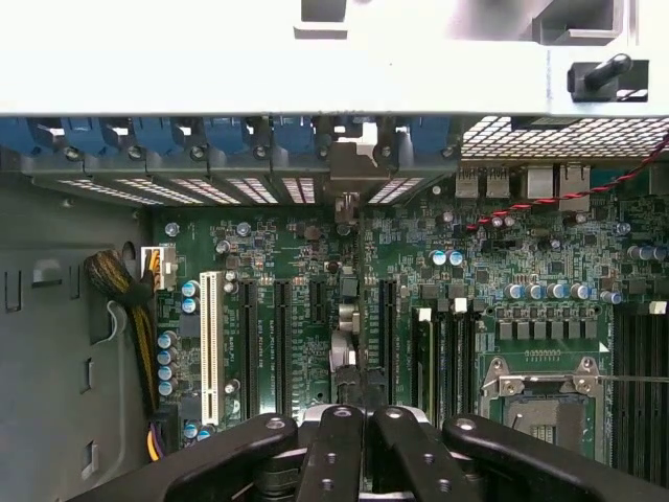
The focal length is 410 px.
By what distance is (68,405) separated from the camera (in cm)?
16.9

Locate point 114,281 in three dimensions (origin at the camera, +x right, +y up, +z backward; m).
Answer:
(-0.093, -0.011, -0.173)

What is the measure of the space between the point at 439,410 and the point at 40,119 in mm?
235

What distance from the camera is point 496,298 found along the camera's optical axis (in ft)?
0.808

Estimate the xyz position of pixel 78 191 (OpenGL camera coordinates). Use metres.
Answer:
(-0.101, 0.026, -0.163)

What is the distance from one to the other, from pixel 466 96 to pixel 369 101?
0.074ft

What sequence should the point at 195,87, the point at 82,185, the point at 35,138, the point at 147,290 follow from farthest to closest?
the point at 147,290 → the point at 82,185 → the point at 35,138 → the point at 195,87

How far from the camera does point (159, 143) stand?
0.124 meters

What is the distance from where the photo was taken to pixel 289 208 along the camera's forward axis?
24.2cm

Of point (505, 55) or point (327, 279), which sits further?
point (327, 279)

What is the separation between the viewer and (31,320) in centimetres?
14.8

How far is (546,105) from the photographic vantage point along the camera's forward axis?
0.313 ft

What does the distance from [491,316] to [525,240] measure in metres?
0.050

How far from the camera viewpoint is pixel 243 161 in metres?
0.134

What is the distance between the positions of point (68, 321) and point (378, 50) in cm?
16.1

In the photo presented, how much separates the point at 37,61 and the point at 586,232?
0.892 ft

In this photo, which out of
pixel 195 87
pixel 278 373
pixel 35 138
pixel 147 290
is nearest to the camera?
pixel 195 87

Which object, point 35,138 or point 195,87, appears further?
point 35,138

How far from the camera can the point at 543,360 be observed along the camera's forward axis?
0.811 feet

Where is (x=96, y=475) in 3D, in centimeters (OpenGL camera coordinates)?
(-11.1, -10.2, -19.0)

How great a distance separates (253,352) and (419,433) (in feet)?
0.522

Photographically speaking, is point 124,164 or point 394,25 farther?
point 394,25

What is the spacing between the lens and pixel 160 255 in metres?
0.218
